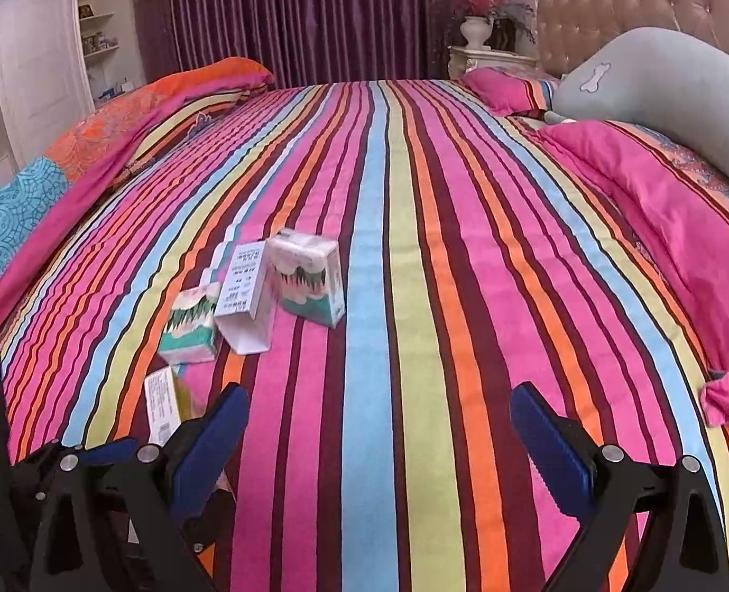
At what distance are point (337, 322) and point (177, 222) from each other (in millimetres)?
305

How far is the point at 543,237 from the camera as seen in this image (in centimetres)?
31.5

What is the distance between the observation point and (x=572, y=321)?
233 mm

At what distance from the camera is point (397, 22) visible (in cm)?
174.7

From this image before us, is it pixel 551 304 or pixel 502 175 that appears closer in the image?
pixel 551 304

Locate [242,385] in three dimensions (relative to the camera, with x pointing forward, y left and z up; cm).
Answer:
(22.1, 9.0, -6.5)

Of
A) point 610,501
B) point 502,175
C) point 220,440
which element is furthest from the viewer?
point 502,175

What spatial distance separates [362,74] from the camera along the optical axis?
2.075 m

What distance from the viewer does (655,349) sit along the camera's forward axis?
197mm

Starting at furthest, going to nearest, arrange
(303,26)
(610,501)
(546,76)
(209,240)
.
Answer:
(303,26)
(546,76)
(209,240)
(610,501)

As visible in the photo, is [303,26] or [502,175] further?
[303,26]

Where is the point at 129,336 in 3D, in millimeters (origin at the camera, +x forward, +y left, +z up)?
(260, 235, -40)

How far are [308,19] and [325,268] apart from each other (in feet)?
8.390

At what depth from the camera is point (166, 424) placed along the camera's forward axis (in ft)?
0.487

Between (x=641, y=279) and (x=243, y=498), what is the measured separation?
0.413 m

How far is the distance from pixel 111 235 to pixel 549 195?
67.7 centimetres

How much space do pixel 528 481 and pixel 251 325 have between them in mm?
210

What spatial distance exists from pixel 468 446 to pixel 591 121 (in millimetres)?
619

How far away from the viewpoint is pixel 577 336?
0.729 ft

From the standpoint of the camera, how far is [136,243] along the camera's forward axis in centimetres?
37.4

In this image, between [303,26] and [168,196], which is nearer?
[168,196]

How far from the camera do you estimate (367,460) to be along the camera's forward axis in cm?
17.9

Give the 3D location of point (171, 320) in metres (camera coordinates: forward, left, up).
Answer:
(0.244, 0.167, -0.021)
